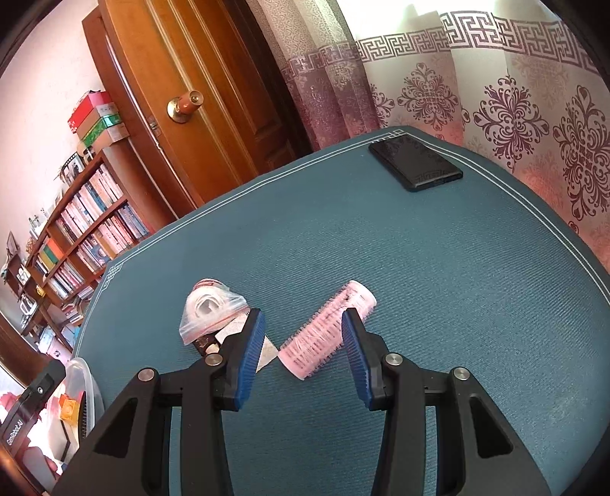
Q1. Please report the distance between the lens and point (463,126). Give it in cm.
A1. 22.8

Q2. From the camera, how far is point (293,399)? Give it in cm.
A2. 13.1

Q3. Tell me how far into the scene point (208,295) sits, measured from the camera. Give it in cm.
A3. 16.3

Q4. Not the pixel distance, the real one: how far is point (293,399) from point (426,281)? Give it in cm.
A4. 12.5

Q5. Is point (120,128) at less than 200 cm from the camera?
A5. Yes.

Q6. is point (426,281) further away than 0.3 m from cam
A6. No.

